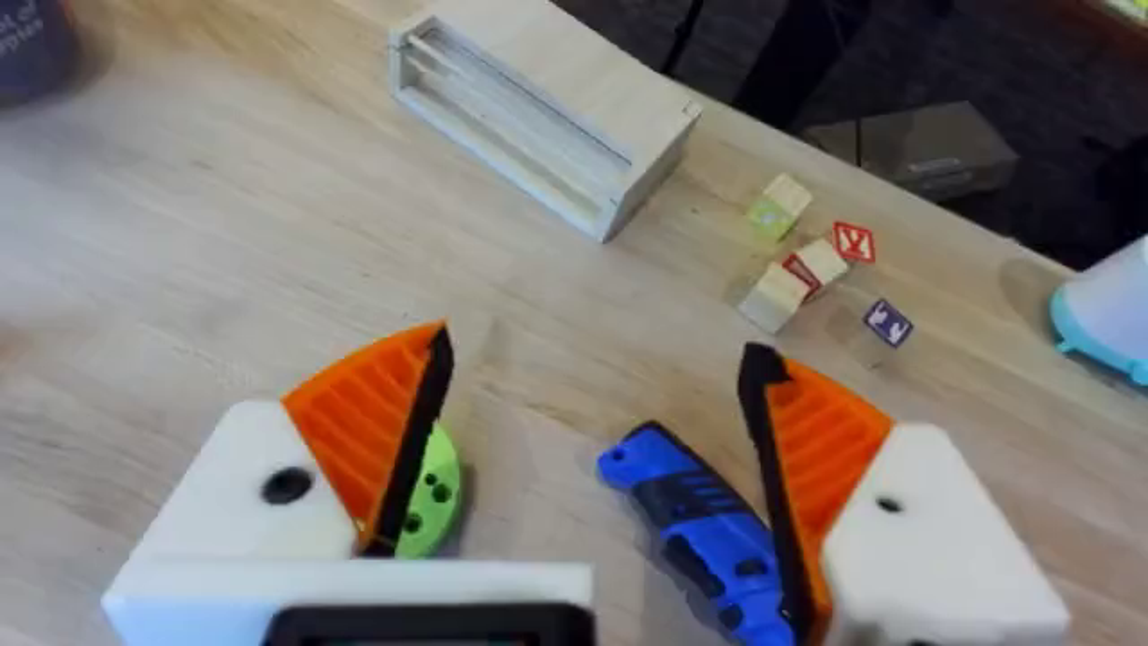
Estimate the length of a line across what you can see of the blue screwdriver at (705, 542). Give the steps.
Physical size ~ 4.9 cm
Opposite edges: (673, 569), (748, 508)
Apparent size = sqrt((748 - 673)**2 + (569 - 508)**2) = 97 px
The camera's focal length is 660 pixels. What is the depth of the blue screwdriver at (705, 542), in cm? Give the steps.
Depth = focal length * physical size / apparent size = 660 * 4.9 / 97 = 33.3 cm
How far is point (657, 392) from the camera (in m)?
0.40
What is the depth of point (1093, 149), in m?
2.25
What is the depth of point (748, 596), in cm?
31.3
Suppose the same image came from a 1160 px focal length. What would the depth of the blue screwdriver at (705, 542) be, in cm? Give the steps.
Depth = focal length * physical size / apparent size = 1160 * 4.9 / 97 = 58.6 cm
